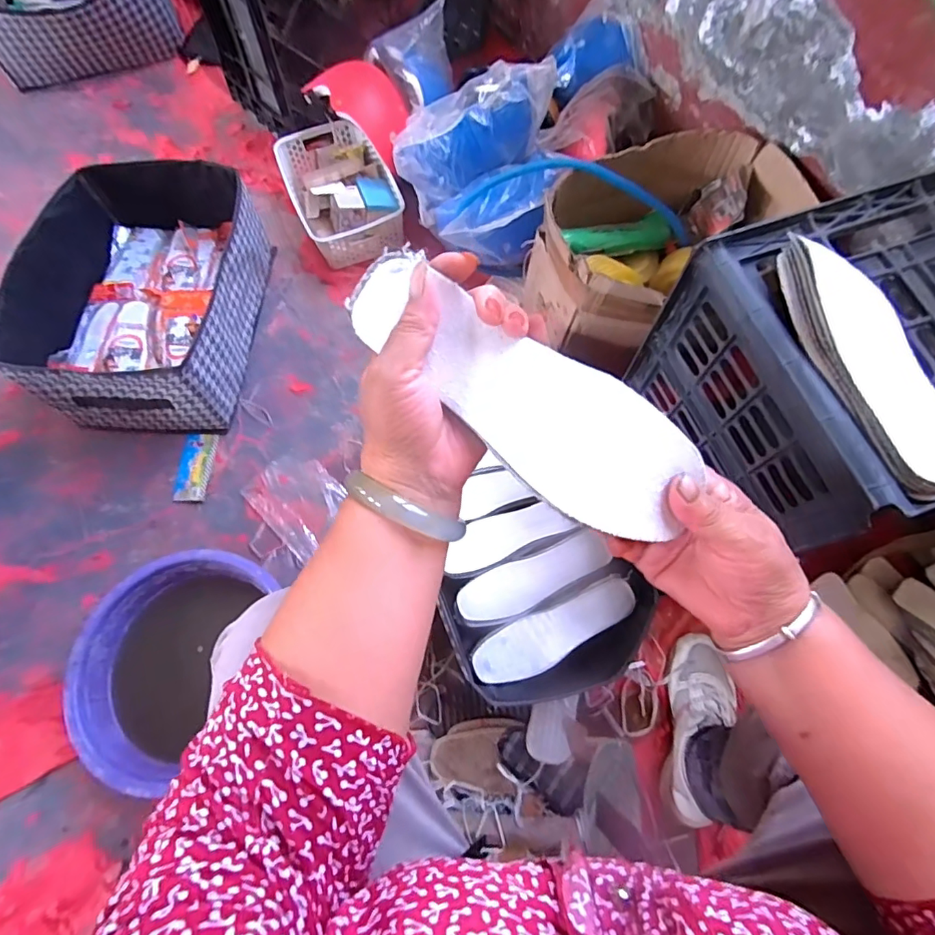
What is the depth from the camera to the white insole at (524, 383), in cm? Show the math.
Opposite edges: (348, 307), (677, 528)
Actual size across the line of sight ≈ 21.5 cm
Apparent size = √((677 − 348)² + (528 − 307)²) = 396 px
Focal length ≈ 510 px
Depth = focal length × actual size / apparent size = 510 × 21.5 / 396 = 27.7 cm
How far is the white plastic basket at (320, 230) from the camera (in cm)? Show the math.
Opposite edges: (309, 128), (374, 260)
Actual size across the line of sight ≈ 29.8 cm
Apparent size = √((374 − 309)² + (260 − 128)²) = 147 px
Depth = focal length × actual size / apparent size = 510 × 29.8 / 147 = 103.4 cm
